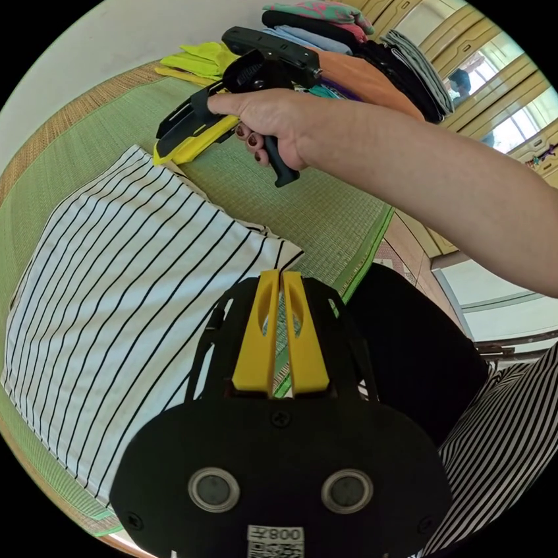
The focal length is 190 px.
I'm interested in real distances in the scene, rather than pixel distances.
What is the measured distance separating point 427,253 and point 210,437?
1.747 m

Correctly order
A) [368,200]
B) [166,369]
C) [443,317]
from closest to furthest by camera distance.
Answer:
1. [166,369]
2. [443,317]
3. [368,200]

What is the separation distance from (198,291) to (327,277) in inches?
6.11

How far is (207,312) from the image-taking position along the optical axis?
0.586 ft

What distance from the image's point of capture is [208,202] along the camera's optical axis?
202 mm

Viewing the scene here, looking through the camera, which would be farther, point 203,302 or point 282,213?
point 282,213

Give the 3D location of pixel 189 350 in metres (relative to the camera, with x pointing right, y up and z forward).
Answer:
(-0.089, -0.070, 0.163)

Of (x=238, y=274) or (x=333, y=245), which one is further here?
(x=333, y=245)

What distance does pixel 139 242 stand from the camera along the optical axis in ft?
0.554

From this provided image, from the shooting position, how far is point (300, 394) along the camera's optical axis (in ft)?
0.198

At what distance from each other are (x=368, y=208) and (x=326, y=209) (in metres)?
0.097

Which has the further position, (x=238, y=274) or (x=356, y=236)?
(x=356, y=236)

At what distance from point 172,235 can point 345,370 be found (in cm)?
20.5

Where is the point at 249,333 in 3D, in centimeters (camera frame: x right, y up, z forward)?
(-1.3, -2.4, 8.0)

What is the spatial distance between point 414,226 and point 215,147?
147.6cm

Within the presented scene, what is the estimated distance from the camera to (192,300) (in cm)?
17.6

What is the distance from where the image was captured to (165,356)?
0.491 ft

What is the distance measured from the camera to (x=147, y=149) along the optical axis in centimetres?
20.6

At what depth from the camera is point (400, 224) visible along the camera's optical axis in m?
1.180

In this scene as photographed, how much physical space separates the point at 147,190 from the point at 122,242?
0.250ft

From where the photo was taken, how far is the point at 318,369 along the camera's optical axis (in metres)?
0.066

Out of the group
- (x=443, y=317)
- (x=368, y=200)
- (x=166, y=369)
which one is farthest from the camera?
(x=368, y=200)

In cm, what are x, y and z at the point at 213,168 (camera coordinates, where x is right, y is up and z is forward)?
(-9.5, 15.9, 23.0)
